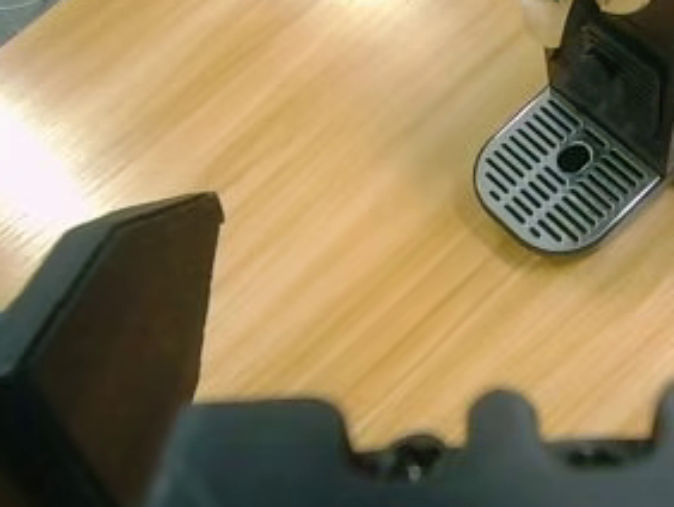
(1) What's the depth to the spot at pixel (510, 477) in centimetres? Tell me briefly.
Solution: About 5.2 cm from the camera.
(2) Please compute the straight-line distance between the spot at pixel (457, 359) and the spot at pixel (51, 288). Report lengths in centimetres. Tell me briefly.
Solution: Around 29.1 cm, point to point.
(3) how far away is the spot at pixel (460, 60) from the spot at pixel (622, 22)
Report lengths in centimetres. Tell me briefly.
Solution: Straight line: 17.5 cm.
(4) Guess how far the spot at pixel (555, 297) is from the lens. Report lengths in centimetres. Tell me briefly.
Solution: Around 35.9 cm.
